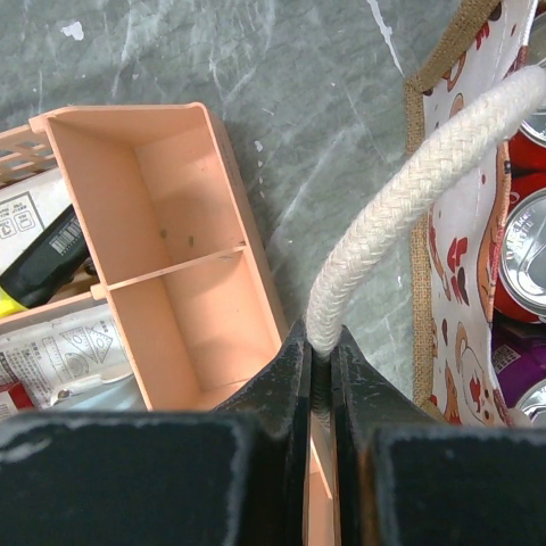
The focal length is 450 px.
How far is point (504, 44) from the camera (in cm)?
14.5
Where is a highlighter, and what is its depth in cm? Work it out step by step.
Pixel: (55, 255)
Edge pixels: (22, 254), (57, 290)
Span in the image = √((57 − 22)² + (290 − 254)²) = 50 px
True span ≈ 2.6 cm
Distance from the camera = focal length × true span ÷ span in the image = 450 × 2.6 ÷ 50 = 23.4 cm
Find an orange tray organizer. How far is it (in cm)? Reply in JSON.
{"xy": [151, 171], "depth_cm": 28.4}
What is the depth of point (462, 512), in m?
0.03
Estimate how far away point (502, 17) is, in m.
0.15
